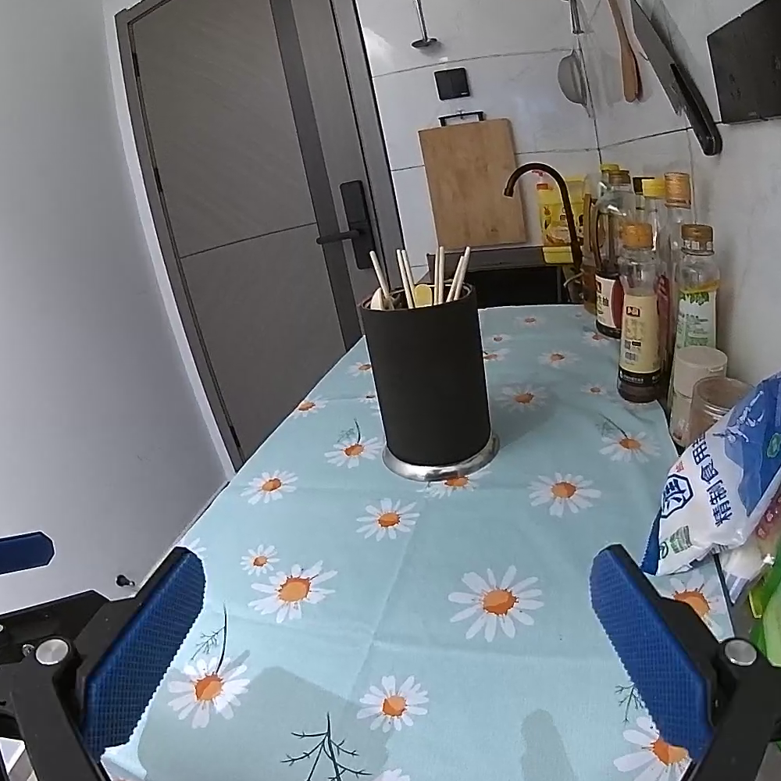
Is the dark holder at <428, 351> more than 10 inches in width?
A. Yes
B. No
B.
How much distance separates the camera from the pale blue daisy-print cloth at <397, 693>?
A. 10.2 inches
B. 5.7 inches
A.
Tell me the distance from the viewpoint to the dark holder at <428, 351>.
A. 15.9 inches
B. 22.3 inches
A.
